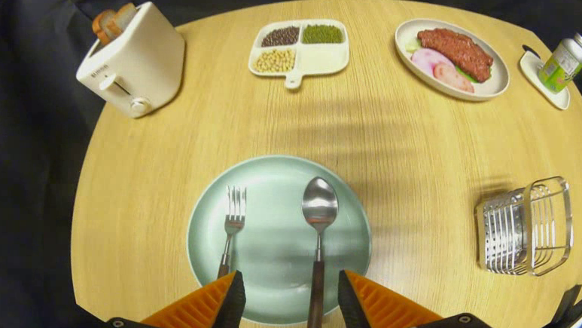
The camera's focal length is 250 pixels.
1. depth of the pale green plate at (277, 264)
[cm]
I'd estimate 25.6 centimetres.
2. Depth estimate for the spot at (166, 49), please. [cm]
36.4 centimetres, roughly.
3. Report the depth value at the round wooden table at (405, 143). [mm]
Close to 288 millimetres.
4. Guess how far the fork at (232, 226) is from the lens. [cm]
Roughly 27.7 centimetres from the viewpoint.
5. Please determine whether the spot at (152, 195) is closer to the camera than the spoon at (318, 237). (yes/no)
No.
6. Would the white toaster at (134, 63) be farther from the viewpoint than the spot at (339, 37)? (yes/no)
No.
